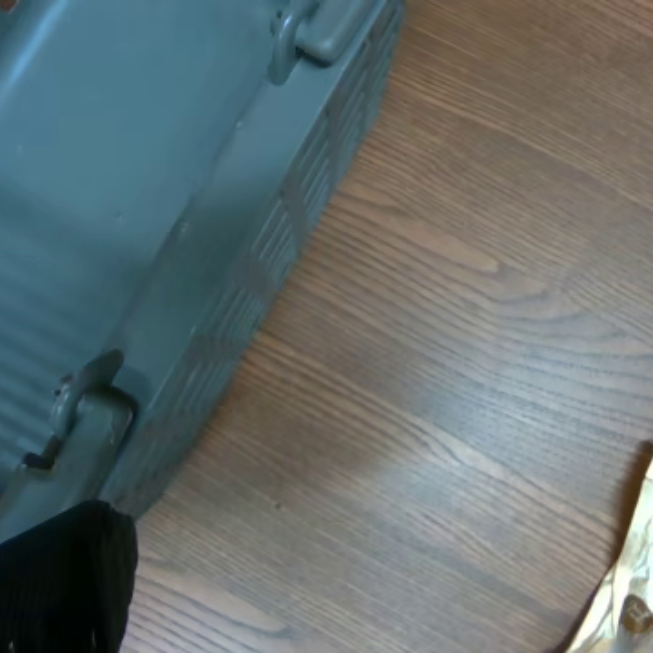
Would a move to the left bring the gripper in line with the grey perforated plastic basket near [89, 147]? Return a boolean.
True
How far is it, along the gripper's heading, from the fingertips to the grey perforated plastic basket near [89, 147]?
Approximately 34.3 centimetres.
